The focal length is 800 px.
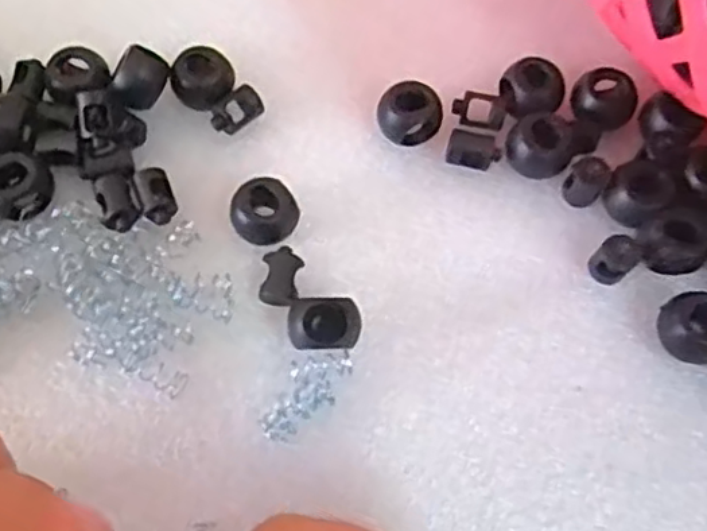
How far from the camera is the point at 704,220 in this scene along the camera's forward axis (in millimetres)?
211

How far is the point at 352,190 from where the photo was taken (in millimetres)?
222

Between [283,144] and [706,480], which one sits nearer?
[706,480]

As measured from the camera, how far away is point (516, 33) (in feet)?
0.799

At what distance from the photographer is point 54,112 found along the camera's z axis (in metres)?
0.220

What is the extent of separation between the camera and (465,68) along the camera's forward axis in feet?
0.788

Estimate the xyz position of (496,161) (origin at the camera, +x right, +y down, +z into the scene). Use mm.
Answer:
(40, -29, 225)

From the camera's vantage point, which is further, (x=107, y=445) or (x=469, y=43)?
(x=469, y=43)

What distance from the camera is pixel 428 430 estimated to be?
0.196m

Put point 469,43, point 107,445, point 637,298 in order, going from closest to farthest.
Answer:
1. point 107,445
2. point 637,298
3. point 469,43

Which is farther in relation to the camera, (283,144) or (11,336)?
(283,144)

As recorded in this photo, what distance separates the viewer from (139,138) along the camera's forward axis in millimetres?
222

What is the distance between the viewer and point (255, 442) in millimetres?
193

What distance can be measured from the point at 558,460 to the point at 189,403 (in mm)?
90

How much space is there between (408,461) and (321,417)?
23 millimetres

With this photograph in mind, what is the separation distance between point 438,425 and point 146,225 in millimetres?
92

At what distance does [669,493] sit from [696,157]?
0.089 metres

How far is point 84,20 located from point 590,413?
7.10 inches

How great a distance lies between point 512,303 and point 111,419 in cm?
10.5

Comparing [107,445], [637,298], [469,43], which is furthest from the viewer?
[469,43]

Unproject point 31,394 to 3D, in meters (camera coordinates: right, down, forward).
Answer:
(-0.079, 0.031, 0.195)

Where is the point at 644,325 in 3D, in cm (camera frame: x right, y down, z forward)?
(7.5, 1.6, 21.2)

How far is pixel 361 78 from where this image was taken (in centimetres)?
23.9
